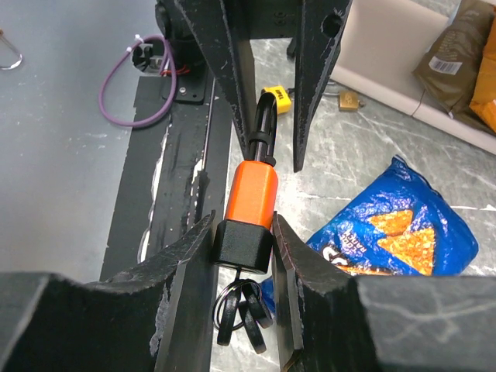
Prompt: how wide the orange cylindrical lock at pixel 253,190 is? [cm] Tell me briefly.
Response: The physical width of the orange cylindrical lock at pixel 253,190 comes out to 1.8 cm.

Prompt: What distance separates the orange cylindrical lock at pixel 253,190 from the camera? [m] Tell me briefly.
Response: In camera coordinates, the orange cylindrical lock at pixel 253,190 has a depth of 0.118 m.

